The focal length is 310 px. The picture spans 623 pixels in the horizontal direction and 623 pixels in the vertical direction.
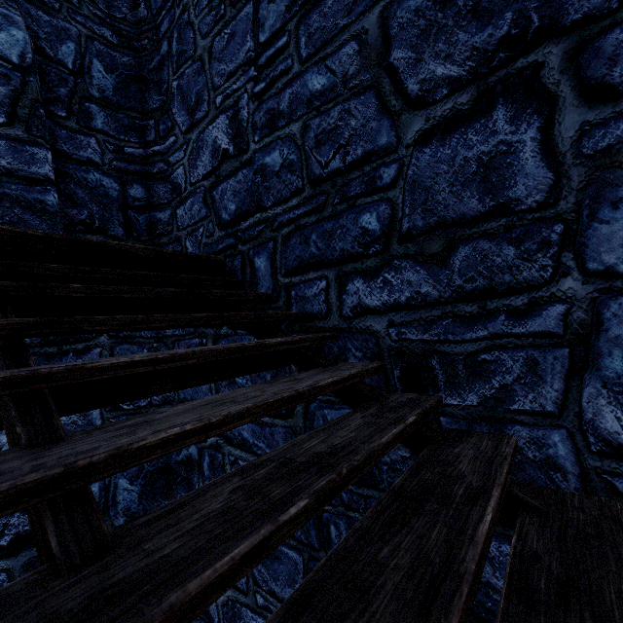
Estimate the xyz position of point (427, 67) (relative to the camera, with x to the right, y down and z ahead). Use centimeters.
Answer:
(74, -155, 198)

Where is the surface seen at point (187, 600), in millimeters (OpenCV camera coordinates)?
(-221, 513, 554)

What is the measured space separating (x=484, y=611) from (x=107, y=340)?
4.14 meters

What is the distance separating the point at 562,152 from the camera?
1572 millimetres

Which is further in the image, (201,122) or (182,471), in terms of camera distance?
(182,471)

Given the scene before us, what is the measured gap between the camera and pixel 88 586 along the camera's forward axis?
59 cm

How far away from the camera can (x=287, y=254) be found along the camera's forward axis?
275 cm

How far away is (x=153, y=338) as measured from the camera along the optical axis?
3998 mm

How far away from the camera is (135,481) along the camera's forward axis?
148 inches

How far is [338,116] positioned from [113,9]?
416 centimetres

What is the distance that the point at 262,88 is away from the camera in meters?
2.92

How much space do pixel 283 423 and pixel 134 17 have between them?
5.66 metres

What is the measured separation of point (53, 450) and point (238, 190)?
2827 millimetres

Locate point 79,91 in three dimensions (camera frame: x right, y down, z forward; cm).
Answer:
(-278, -263, 373)

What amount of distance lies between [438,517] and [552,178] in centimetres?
169

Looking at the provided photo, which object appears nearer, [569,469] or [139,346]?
[569,469]

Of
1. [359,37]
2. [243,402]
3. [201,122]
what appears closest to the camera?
[243,402]

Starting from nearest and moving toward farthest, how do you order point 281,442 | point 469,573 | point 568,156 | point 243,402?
point 469,573 → point 243,402 → point 568,156 → point 281,442

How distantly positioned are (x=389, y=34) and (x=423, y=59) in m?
0.37

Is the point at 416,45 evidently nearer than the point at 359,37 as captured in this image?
Yes

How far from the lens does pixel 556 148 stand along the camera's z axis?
1587 millimetres

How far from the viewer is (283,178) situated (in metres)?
2.77

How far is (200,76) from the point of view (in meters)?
3.55
